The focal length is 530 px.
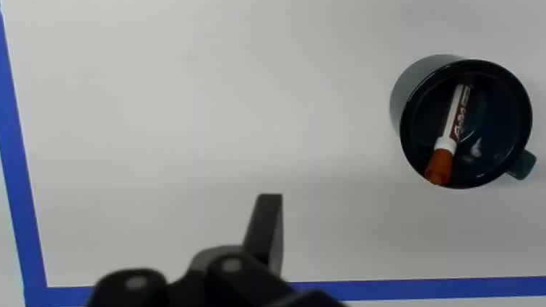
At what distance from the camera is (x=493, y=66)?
390 mm

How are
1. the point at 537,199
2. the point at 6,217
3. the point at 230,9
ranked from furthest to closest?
1. the point at 6,217
2. the point at 537,199
3. the point at 230,9

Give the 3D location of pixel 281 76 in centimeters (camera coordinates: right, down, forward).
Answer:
(0.8, -7.1, 48.9)

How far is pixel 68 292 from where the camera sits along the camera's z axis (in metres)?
0.568

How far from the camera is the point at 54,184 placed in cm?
53.3

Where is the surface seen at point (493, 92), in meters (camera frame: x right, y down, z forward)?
(0.188, -0.052, 0.437)

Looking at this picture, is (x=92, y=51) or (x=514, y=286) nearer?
(x=92, y=51)

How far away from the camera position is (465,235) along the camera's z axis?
0.522m

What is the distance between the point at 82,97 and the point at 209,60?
0.401 ft

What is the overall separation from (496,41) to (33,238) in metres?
0.486

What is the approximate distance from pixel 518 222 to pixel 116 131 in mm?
404

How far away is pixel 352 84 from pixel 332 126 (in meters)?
0.043

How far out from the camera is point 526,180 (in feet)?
1.650

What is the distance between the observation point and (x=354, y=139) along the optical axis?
0.501 m

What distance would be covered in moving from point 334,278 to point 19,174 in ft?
1.061

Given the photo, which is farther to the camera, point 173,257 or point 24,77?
point 173,257

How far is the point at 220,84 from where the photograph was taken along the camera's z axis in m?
0.495

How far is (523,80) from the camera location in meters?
0.476

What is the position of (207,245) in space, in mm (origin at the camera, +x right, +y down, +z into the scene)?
(-65, 93, 542)

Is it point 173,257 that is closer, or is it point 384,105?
point 384,105

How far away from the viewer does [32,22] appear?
49.0cm

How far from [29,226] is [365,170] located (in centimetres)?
33.5

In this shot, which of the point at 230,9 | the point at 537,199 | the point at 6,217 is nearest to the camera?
the point at 230,9
